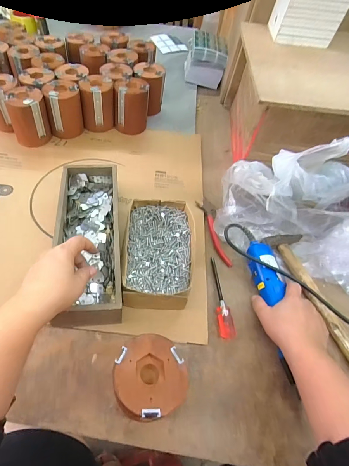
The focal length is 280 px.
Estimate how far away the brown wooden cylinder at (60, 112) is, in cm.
63.6
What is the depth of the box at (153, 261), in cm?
45.1
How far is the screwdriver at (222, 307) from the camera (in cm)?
43.9
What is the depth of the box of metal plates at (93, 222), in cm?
45.6
